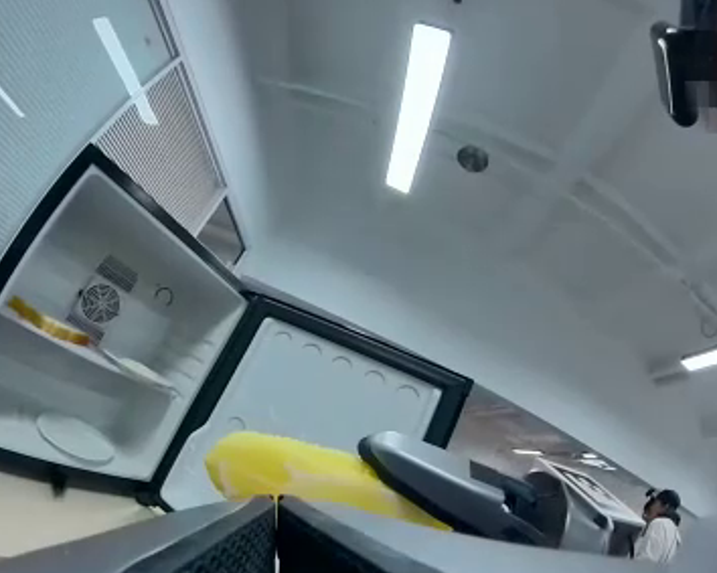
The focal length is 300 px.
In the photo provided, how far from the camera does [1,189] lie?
68.1 centimetres

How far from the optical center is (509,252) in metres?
3.14

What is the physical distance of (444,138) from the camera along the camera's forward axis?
97.37 inches

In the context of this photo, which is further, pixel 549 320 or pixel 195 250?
pixel 549 320

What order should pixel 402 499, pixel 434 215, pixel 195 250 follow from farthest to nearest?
pixel 434 215 > pixel 195 250 > pixel 402 499

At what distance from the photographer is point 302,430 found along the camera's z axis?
44.0 centimetres

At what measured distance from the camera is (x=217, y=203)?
2232 millimetres

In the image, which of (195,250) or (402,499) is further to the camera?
(195,250)

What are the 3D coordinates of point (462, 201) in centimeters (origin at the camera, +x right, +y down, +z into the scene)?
(96.8, -78.5, 291.0)

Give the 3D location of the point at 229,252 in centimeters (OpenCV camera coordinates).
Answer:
(-128.8, -38.6, 295.5)

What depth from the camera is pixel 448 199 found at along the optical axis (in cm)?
294.4

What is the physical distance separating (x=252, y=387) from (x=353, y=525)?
17.65 inches

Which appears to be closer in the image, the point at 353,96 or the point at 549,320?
the point at 353,96

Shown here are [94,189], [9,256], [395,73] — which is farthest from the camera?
[395,73]

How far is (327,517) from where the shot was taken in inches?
3.06

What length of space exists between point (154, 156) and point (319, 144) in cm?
166.8

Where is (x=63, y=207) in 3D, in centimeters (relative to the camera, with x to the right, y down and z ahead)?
(-35.8, -12.1, 27.3)

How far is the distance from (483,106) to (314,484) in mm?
2665

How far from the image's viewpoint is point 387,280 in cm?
321.8

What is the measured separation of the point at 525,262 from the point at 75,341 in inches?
139.55

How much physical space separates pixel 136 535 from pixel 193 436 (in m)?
0.43

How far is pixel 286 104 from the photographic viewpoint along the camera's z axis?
2.54m

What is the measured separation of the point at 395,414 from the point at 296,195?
3331 millimetres
